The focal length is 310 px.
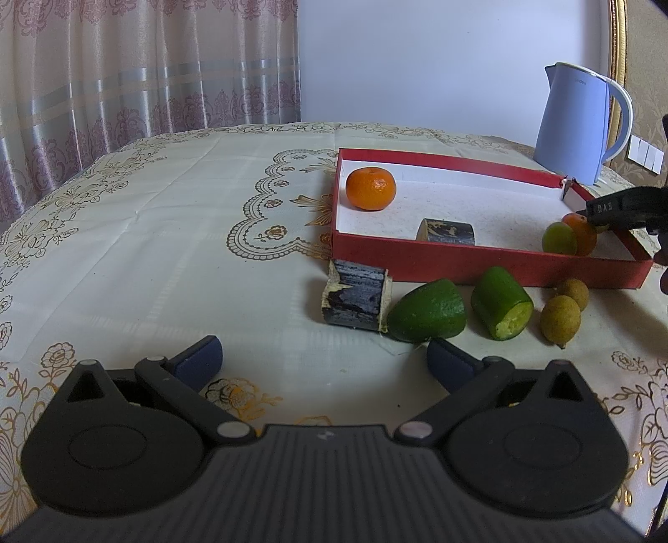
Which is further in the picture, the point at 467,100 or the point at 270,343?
the point at 467,100

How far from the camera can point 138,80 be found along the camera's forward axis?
23.75 inches

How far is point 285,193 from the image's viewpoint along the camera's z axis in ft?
1.008

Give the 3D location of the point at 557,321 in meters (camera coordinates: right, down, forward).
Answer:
(0.135, 0.033, 0.144)

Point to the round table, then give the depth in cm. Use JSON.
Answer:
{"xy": [146, 234], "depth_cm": 24.4}

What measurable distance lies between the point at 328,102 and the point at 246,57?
0.388m

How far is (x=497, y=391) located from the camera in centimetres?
7.4

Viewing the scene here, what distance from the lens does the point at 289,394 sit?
0.432 ft

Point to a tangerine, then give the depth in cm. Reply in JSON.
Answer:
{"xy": [371, 188], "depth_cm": 25.5}

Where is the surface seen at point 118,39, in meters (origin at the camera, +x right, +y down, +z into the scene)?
(-0.539, -0.587, 0.504)

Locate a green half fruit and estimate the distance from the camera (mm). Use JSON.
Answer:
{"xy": [428, 311], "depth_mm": 147}

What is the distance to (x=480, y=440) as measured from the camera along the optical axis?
2.03 inches

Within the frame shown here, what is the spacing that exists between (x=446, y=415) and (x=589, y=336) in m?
0.173

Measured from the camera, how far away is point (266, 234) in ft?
0.799

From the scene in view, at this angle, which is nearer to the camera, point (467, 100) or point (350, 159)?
point (350, 159)

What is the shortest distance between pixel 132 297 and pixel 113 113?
2.461 feet

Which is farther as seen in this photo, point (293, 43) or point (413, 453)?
point (293, 43)

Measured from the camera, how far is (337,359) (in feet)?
0.490

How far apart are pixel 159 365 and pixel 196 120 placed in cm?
95.4

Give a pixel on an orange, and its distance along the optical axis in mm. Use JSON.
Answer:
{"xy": [582, 232], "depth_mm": 208}

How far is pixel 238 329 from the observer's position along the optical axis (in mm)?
163
